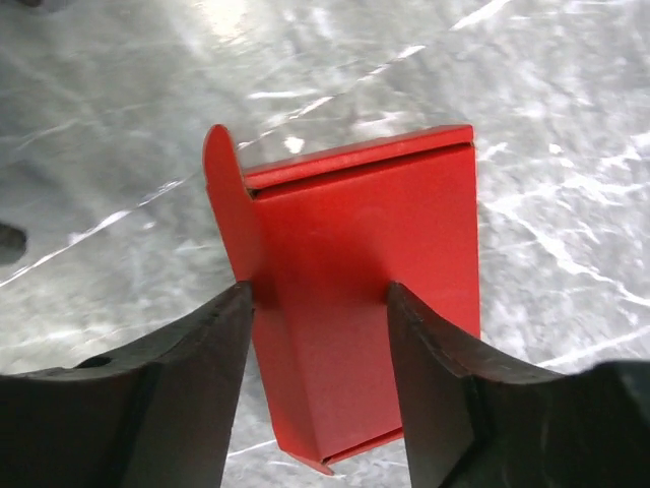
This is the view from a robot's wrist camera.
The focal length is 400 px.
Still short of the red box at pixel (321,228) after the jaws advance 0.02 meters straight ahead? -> no
